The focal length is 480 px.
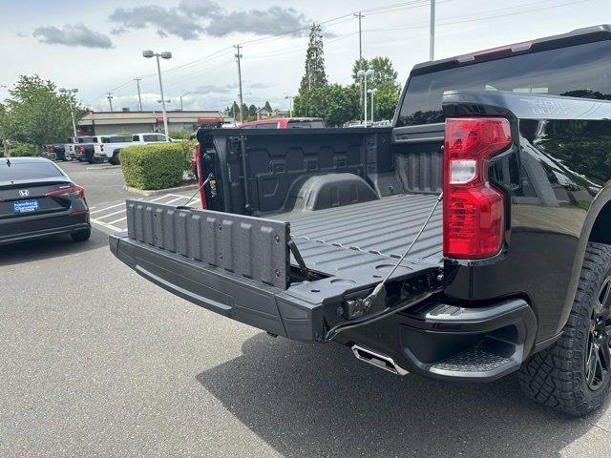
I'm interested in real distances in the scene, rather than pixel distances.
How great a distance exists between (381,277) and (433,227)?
1.22 metres

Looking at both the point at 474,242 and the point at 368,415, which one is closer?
the point at 474,242

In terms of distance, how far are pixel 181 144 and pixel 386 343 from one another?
13437 mm

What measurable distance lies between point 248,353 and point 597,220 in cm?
253

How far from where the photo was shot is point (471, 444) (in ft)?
8.29

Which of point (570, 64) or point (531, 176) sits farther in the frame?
point (570, 64)

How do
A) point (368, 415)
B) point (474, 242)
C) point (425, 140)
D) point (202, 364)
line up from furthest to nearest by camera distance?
point (425, 140)
point (202, 364)
point (368, 415)
point (474, 242)

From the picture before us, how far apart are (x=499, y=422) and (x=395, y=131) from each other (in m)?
2.77

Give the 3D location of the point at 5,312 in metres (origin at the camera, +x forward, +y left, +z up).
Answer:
(4.84, 3.06, -0.85)

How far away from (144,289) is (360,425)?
11.2ft

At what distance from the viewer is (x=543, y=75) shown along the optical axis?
334 centimetres

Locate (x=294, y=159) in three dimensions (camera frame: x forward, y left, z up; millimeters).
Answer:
(3939, 91, 574)

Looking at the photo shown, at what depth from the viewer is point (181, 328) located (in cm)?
421

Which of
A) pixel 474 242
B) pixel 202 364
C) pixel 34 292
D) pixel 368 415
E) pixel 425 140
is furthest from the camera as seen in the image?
pixel 34 292

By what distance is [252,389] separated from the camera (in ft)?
10.4

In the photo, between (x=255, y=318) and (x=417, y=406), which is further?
(x=417, y=406)

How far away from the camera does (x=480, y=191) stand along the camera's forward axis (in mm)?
1938

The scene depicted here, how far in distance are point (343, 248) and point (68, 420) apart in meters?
1.97

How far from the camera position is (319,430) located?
106 inches

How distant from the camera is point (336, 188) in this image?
13.7 ft

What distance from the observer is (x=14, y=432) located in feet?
9.18

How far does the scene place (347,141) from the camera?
4.27 m

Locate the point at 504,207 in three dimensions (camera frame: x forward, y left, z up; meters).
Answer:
(1.99, -0.83, 0.09)
